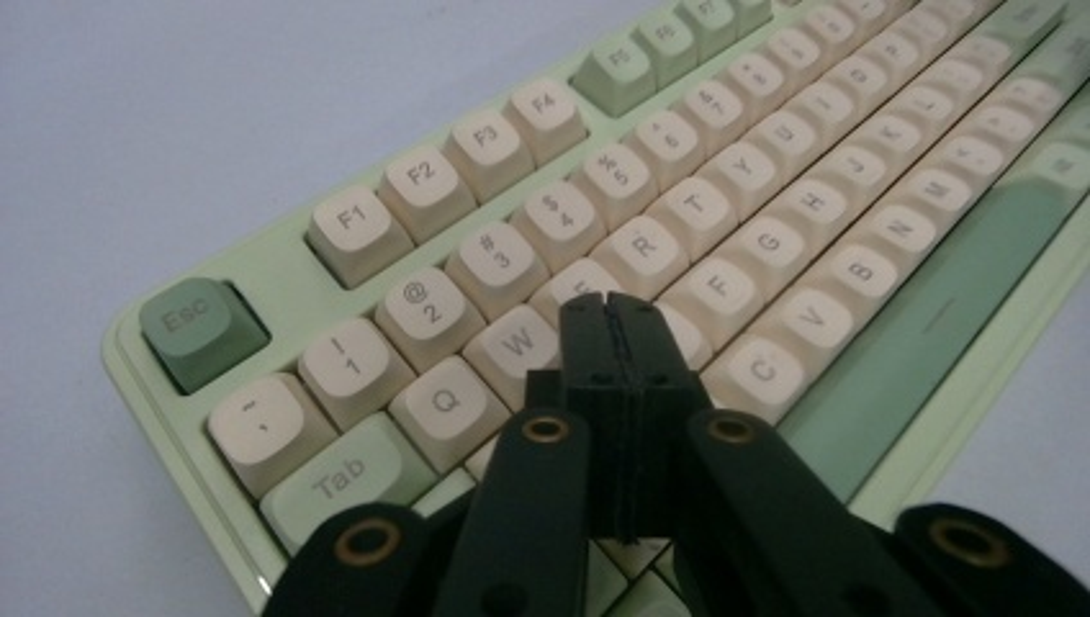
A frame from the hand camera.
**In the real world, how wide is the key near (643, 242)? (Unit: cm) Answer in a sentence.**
Width-wise, the key near (643, 242) comes in at 1.7 cm.

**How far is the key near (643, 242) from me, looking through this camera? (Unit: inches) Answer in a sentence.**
From where the picture was taken, the key near (643, 242) is about 5.1 in away.

